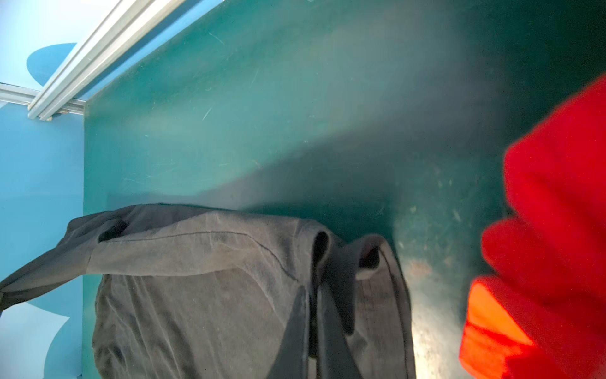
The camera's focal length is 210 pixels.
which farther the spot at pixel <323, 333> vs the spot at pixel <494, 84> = The spot at pixel <494, 84>
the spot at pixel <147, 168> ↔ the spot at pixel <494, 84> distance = 18in
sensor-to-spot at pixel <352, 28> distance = 7in
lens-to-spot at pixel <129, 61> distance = 16in
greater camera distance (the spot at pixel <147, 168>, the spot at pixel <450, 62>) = The spot at pixel <147, 168>
